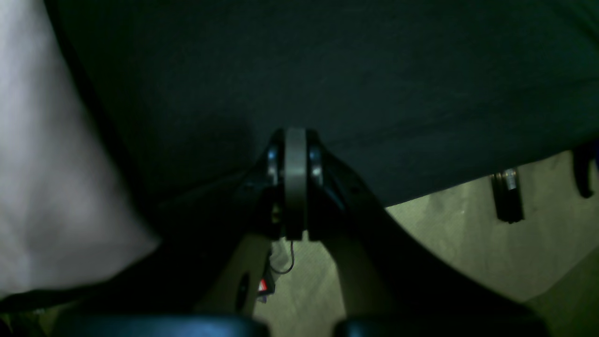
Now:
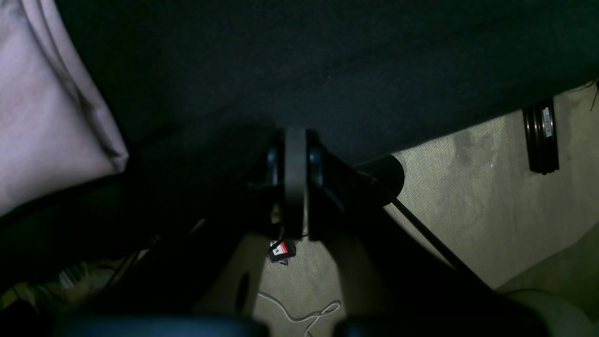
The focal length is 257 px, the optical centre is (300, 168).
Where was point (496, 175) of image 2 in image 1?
[467, 221]
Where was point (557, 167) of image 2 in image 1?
[522, 217]
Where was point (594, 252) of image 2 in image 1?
[563, 301]
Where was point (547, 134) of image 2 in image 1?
[511, 186]
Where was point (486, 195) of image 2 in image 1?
[459, 240]
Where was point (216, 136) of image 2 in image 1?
[210, 196]
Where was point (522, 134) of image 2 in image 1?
[489, 184]
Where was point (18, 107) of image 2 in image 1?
[55, 167]
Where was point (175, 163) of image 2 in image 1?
[174, 215]
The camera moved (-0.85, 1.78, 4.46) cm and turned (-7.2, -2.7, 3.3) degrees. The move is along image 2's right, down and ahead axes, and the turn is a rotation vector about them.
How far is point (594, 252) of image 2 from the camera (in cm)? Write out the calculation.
In image 1: (563, 301)
Lens distortion: too large to triangulate
Estimated depth ~ 99.4 cm
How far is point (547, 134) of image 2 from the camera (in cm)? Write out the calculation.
In image 1: (511, 186)
Lens distortion: small
Corrected for the turn = (511, 186) rotated by (7.2, 2.7, -3.3) degrees = (532, 141)
Disparity in x = 532 - 547 = -15 px
Pixels from centre = 532 - 300 = 232 px
Depth = (focal length * move right - pixels from centre * move ahead) / disparity = (257 * (-0.85) - 232 * 4.46) / (-15) = (-218.45 - 1034.72) / (-15) = -1253.17 / (-15) = 83.5 cm
